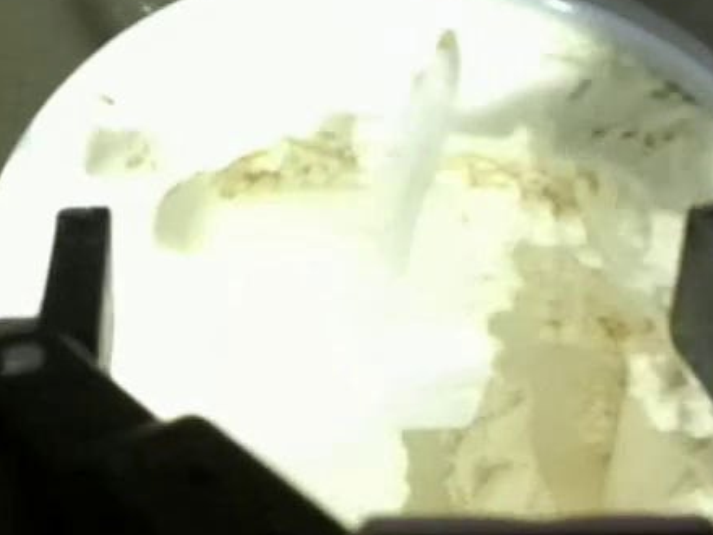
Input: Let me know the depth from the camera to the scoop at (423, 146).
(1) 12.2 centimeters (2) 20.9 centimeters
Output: 2
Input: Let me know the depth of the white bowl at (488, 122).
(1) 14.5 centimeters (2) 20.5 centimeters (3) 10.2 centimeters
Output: 2
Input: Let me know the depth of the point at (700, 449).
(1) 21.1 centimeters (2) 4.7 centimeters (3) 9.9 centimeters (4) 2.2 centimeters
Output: 1
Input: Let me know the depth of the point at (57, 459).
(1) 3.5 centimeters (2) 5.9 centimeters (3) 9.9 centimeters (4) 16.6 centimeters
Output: 3
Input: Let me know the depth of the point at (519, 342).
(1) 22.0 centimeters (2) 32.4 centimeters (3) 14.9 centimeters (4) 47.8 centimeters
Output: 1
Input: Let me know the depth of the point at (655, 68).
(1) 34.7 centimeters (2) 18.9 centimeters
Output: 2
